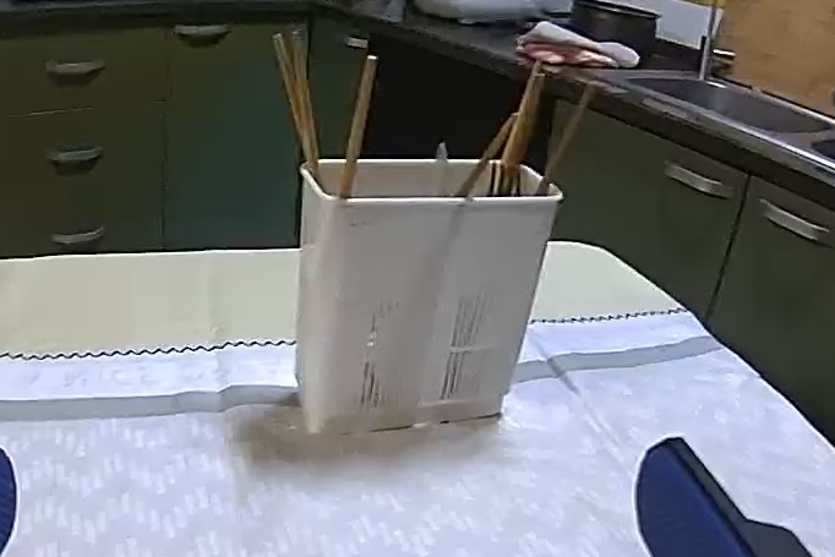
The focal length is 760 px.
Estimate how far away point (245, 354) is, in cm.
52.2
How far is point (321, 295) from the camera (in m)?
0.405
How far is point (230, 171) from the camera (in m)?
2.003
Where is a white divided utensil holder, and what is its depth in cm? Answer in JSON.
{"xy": [416, 287], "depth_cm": 40.9}
